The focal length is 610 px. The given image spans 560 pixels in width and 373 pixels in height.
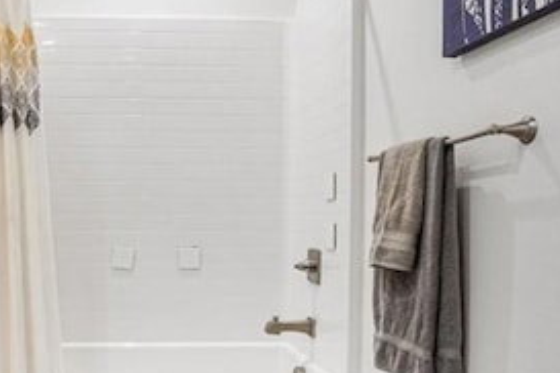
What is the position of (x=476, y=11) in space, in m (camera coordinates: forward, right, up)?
(1.52, 0.41, 0.38)

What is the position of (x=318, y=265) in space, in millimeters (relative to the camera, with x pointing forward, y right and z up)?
(2544, 140, -324)

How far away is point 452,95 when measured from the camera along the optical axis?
1.67 m

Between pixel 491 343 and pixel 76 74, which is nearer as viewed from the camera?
pixel 491 343

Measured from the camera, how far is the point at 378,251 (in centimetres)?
167

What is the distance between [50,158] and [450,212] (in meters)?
1.91

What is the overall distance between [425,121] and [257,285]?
1428mm

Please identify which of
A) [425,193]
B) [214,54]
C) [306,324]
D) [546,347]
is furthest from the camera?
[214,54]

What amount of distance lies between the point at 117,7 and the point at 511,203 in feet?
7.40

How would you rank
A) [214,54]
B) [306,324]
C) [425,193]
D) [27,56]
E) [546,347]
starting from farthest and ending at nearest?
1. [214,54]
2. [306,324]
3. [27,56]
4. [425,193]
5. [546,347]

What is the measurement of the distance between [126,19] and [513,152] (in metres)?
2.04

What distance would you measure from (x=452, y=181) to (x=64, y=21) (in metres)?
2.04

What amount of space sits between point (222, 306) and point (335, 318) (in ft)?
2.48

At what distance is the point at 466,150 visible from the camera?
160 centimetres

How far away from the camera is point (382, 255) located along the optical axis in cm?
165

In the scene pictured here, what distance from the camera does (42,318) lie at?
1.95 m

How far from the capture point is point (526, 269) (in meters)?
1.37

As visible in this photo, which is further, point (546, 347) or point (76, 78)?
point (76, 78)

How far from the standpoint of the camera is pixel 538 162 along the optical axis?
1.34 meters

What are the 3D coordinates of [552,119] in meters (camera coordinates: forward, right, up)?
(1.31, 0.49, 0.12)

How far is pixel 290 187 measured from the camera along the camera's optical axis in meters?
2.99

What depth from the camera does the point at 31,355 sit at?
1917mm

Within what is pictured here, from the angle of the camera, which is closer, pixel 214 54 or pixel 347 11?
pixel 347 11
